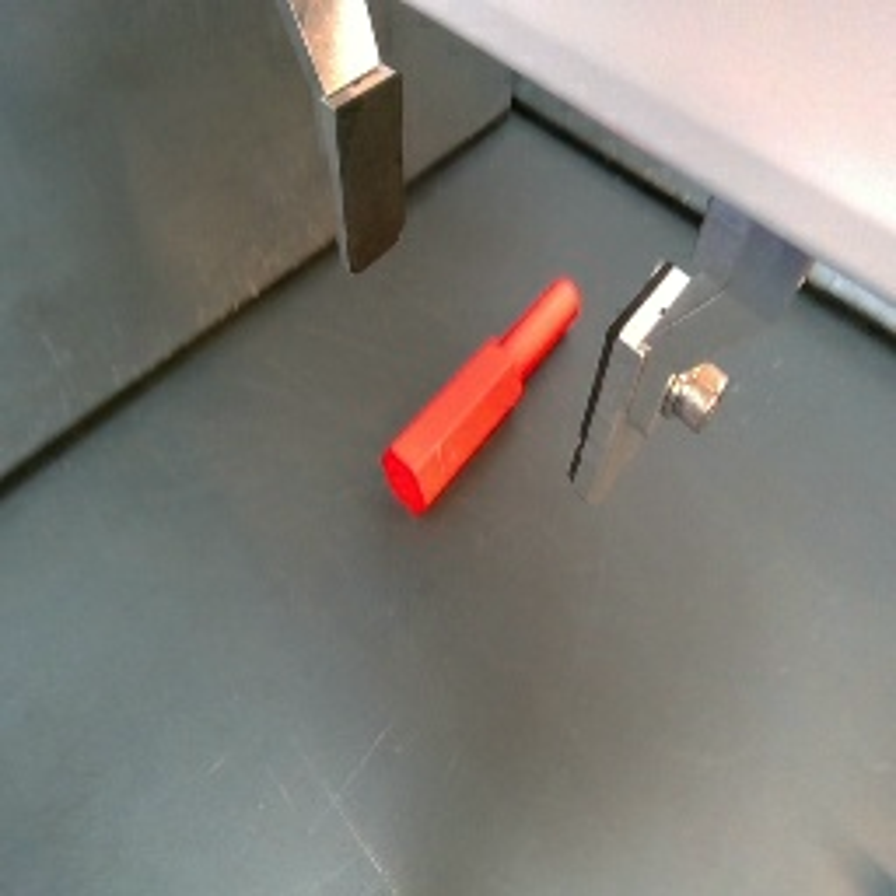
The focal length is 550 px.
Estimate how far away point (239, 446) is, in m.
0.208
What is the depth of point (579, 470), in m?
0.129
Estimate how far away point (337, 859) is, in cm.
14.5
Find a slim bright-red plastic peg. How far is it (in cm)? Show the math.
Pixel: (474, 404)
Endpoints: (396, 491), (575, 286)
Apparent size = sqrt((575 - 396)**2 + (491 - 286)**2) = 272 px
Real size ~ 10.3 cm
Depth = focal length * real size / apparent size = 550 * 10.3 / 272 = 20.8 cm
